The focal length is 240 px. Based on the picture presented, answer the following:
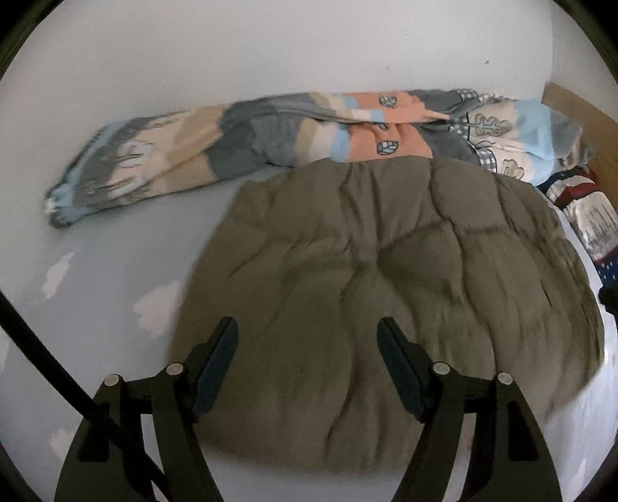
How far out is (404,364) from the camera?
0.08 m

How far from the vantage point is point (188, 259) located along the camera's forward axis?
0.32 metres

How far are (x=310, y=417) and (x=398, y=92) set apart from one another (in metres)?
0.69

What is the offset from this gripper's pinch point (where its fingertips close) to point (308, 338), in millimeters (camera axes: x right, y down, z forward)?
(1, 16, 15)

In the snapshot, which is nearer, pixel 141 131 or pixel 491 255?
pixel 491 255

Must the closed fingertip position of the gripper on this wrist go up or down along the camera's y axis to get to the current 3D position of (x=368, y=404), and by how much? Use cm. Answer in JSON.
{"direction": "down", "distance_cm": 5.1}

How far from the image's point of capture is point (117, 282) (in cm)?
29.9

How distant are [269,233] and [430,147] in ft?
1.21

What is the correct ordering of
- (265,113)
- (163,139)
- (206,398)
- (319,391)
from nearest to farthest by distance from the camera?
(206,398)
(319,391)
(265,113)
(163,139)

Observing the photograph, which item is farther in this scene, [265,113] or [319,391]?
[265,113]

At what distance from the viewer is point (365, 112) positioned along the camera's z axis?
41.0cm

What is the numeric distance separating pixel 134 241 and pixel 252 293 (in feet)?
1.13

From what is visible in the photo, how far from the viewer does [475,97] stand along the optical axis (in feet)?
1.29

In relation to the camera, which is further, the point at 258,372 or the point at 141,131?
the point at 141,131

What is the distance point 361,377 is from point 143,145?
0.64 m

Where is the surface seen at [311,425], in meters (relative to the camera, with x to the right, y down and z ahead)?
(0.003, 0.097, 0.113)

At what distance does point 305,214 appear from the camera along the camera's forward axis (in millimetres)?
216

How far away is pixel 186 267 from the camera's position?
31.4cm

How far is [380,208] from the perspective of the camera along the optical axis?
199 mm

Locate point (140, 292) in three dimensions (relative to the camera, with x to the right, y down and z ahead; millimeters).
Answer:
(-244, 51, 285)

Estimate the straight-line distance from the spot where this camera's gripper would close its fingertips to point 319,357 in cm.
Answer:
2.8

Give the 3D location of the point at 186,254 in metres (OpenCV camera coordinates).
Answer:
(-0.183, -0.005, 0.331)

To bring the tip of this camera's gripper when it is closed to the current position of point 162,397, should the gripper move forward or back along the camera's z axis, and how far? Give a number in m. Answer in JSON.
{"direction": "back", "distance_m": 0.075}

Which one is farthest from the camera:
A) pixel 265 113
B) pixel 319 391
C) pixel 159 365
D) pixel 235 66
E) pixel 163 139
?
pixel 235 66

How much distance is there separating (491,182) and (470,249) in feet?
0.34

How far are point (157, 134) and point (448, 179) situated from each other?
62.6 centimetres

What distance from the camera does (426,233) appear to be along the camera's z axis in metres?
0.17
